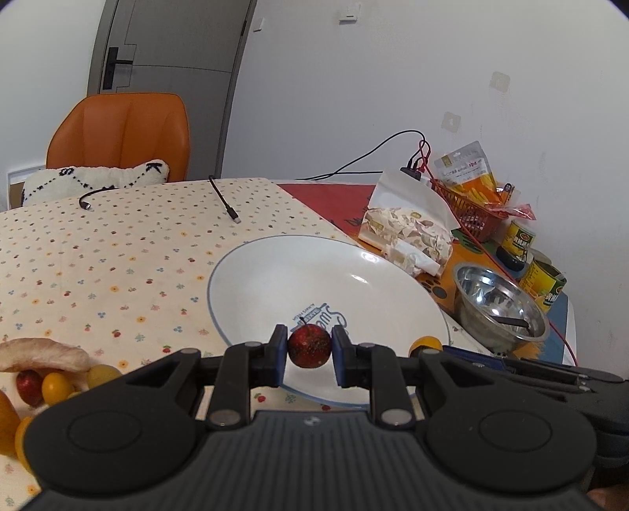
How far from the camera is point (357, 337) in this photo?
0.254 meters

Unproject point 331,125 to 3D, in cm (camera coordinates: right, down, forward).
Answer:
(7.7, -53.7, 106.0)

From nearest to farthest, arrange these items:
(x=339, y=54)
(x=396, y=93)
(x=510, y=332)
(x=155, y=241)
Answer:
(x=510, y=332)
(x=155, y=241)
(x=396, y=93)
(x=339, y=54)

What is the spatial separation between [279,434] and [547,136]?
84.4 cm

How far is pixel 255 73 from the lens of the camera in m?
1.352

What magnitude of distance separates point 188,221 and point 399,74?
2.760ft

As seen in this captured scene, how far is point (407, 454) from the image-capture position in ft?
0.154

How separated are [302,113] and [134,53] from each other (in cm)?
99.9

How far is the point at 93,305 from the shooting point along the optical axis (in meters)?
0.205

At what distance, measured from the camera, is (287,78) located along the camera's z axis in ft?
3.876

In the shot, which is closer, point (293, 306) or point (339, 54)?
point (293, 306)

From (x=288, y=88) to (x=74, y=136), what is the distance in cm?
95.2

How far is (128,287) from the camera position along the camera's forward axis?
0.237 metres

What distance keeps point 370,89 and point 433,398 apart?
1.054m

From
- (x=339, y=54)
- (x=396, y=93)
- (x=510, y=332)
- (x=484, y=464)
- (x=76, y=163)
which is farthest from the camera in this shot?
(x=339, y=54)

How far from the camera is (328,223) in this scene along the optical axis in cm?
45.3

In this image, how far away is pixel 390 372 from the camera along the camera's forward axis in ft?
0.271

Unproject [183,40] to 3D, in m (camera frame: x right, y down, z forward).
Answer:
(-0.705, -1.224, 1.147)

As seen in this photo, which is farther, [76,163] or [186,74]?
[186,74]

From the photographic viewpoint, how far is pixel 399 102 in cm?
81.9

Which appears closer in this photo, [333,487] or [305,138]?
[333,487]

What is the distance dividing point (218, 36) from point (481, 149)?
1549mm

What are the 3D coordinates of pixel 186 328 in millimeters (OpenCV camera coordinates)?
(-103, 54, 220)
